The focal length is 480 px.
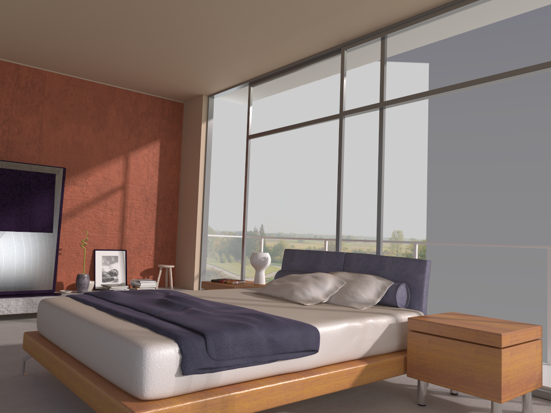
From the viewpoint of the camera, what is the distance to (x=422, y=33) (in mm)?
4763

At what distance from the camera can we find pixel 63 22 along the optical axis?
190 inches

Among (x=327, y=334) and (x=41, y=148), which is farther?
(x=41, y=148)

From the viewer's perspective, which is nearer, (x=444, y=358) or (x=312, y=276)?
(x=444, y=358)

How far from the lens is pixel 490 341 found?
9.02 feet

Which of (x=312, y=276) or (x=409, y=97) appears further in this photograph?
(x=409, y=97)

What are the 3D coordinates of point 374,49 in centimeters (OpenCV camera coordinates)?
(109, -171, 522)

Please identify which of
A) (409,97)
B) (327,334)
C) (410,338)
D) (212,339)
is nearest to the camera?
(212,339)

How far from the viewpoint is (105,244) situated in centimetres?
668

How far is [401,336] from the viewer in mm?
3282

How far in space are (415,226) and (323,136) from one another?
6.48 metres

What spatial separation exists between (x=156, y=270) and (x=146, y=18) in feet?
12.4

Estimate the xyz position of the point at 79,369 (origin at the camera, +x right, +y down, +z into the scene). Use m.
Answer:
(-1.06, 0.89, 2.59)

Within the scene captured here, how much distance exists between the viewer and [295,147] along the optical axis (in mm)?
24168

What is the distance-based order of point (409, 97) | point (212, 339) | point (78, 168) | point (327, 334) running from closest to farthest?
point (212, 339) → point (327, 334) → point (409, 97) → point (78, 168)

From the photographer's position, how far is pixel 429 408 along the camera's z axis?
308 cm

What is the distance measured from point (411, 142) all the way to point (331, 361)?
22741mm

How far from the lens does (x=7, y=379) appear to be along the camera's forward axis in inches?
132

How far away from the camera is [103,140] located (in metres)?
6.70

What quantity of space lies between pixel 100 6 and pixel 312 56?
2281 millimetres

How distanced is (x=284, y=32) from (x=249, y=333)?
3.44 m

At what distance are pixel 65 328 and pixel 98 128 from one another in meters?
4.38

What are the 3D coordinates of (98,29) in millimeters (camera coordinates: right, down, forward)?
(-1844, -1839, 4963)
